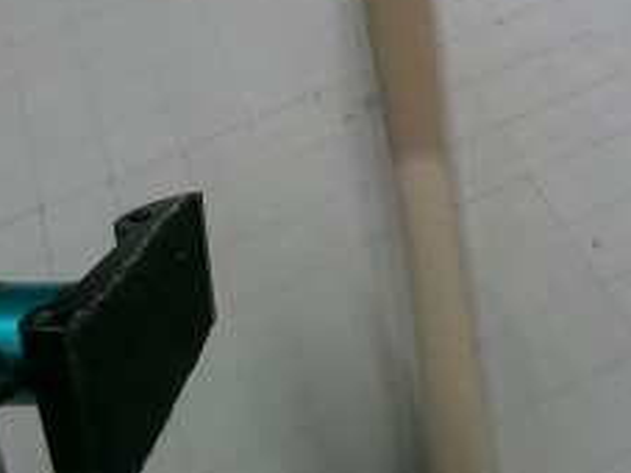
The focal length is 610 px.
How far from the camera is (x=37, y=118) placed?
0.220m

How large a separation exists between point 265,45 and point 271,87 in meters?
0.020

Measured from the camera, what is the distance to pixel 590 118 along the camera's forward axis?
0.589ft

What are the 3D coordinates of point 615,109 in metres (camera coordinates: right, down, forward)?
(0.094, -0.040, 0.179)

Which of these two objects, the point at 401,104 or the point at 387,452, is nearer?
the point at 387,452

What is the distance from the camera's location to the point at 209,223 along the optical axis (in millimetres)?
188

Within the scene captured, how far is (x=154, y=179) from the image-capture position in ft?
0.652

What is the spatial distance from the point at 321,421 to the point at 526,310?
0.061m

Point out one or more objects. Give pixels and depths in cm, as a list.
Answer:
- handle (423, 190): 17.3 cm

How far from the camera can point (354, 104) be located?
7.78 inches

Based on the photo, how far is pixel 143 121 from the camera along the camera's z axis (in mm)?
210

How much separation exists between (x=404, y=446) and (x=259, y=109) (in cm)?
11.6

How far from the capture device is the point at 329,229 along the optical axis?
0.179 m

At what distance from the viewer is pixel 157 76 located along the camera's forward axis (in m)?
0.218

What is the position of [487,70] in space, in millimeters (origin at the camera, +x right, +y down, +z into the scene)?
(58, -55, 194)

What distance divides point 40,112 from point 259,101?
0.259 ft

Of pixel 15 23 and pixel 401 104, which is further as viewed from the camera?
pixel 15 23
